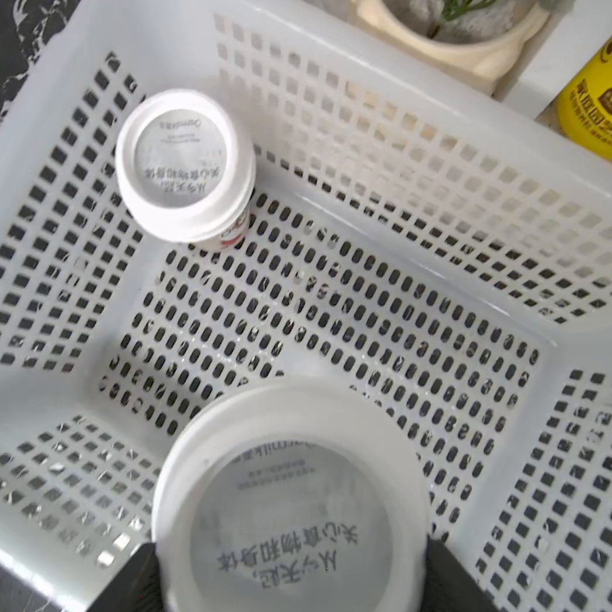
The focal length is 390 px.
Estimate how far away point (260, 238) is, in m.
0.275
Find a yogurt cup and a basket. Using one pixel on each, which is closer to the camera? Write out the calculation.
Yogurt cup: at (186, 150), depth ~ 20.5 cm
Basket: at (576, 338), depth ~ 24.5 cm
Depths: 20.5 < 24.5
Answer: yogurt cup
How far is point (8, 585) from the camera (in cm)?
27.6
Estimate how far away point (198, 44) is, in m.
0.209
